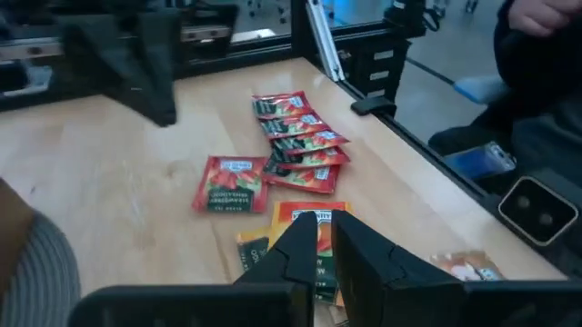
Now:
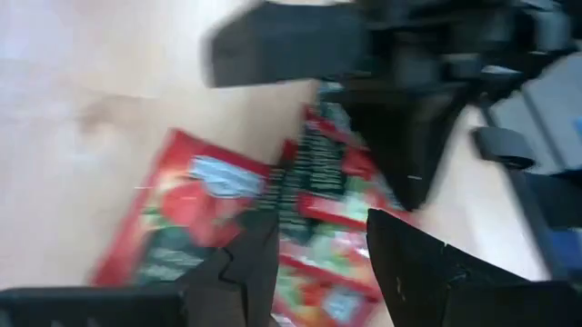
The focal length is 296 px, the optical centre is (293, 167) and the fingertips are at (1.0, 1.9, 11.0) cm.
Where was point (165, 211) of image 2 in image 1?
[212, 182]
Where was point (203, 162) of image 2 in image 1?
[225, 163]
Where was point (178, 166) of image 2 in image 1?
[214, 168]
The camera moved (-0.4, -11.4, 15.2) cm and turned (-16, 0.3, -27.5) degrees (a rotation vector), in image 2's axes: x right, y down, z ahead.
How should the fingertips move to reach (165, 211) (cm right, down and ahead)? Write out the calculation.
In image 1: (212, 182)
Lens distortion: small
Without the rotation = (212, 182) rotated by (16, -0.3, 27.5) degrees = (229, 59)
Shift in y = 59 - 211 = -152 px
Pixels from centre = 59 - 167 = -108 px
Depth = (focal length * move down - pixels from centre * move ahead) / shift = (296 * (-11.4) - (-108) * 15.2) / (-152) = (-3374.4 - (-1641.6)) / (-152) = -1732.8 / (-152) = 11.4 cm
Right of the camera = (x - centre x) * depth / focal length = (165 - 293) * 11.4 / 296 = -4.9 cm
Down from the camera = (y - centre y) * depth / focal length = (211 - 167) * 11.4 / 296 = 1.7 cm
From the fingertips = (right, down, depth) - fingertips = (-4.9, 1.7, 11.4) - (1.0, 1.9, 11.0) = (-5.9, -0.2, 0.4) cm
Between the fingers? no
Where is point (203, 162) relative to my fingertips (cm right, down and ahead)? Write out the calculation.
In image 1: (225, 163)
Lens distortion: small
Without the rotation = (225, 163) rotated by (16, -0.3, 27.5) degrees = (250, 47)
Shift in y = 47 - 162 = -115 px
Pixels from centre = 47 - 167 = -120 px
Depth = (focal length * move down - pixels from centre * move ahead) / shift = (296 * (-11.4) - (-120) * 15.2) / (-115) = (-3374.4 - (-1824)) / (-115) = -1550.4 / (-115) = 13.5 cm
Right of the camera = (x - centre x) * depth / focal length = (203 - 293) * 13.5 / 296 = -4.1 cm
Down from the camera = (y - centre y) * depth / focal length = (162 - 167) * 13.5 / 296 = -0.2 cm
From the fingertips = (right, down, depth) - fingertips = (-4.1, -0.2, 13.5) - (1.0, 1.9, 11.0) = (-5.1, -2.1, 2.5) cm
Between the fingers? no
